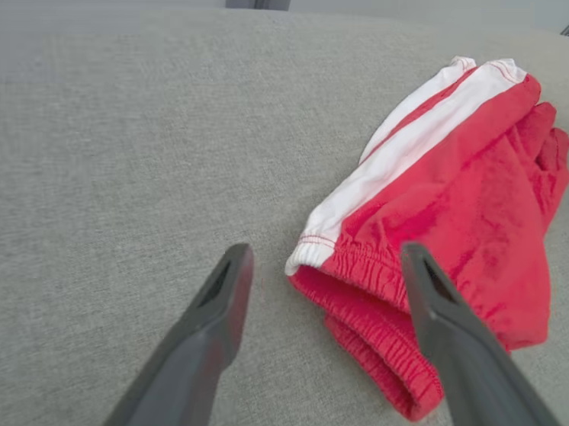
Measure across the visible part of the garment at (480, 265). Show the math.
Actual size ≈ 17.5 cm
Edge pixels: (374, 133), (542, 342)
Apparent size = sqrt((542 - 374)^2 + (342 - 133)^2) = 268 px
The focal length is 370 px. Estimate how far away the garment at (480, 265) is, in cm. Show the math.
Distance = focal length * actual size / apparent size = 370 * 17.5 / 268 = 24.2 cm
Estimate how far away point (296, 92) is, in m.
0.281
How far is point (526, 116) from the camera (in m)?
0.330
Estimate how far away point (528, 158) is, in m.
0.305
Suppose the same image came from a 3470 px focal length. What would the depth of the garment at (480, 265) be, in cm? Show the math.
Distance = focal length * actual size / apparent size = 3470 * 17.5 / 268 = 226.6 cm
